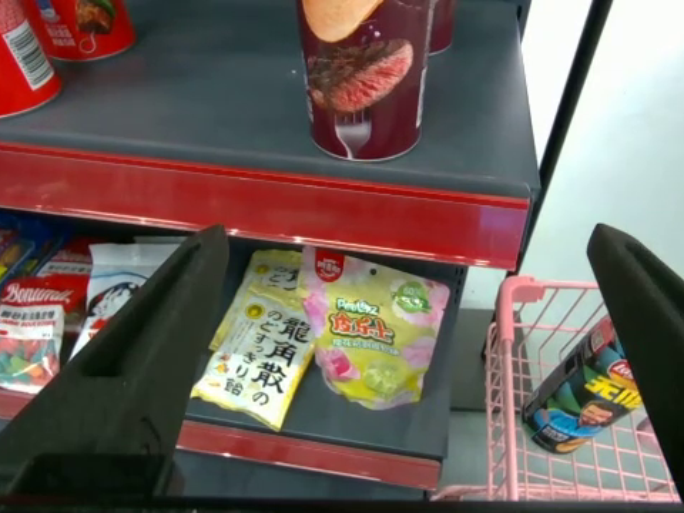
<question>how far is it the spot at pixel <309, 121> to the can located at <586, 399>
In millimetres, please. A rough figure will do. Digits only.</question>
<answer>329</answer>
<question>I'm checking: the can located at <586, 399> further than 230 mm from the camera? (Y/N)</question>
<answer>Y.</answer>
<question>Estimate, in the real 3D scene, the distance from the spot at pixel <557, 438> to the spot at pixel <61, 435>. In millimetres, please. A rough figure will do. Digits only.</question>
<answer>471</answer>
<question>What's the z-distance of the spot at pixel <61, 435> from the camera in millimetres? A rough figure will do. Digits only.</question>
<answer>69</answer>
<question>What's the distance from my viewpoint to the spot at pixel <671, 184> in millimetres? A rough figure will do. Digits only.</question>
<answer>1758</answer>
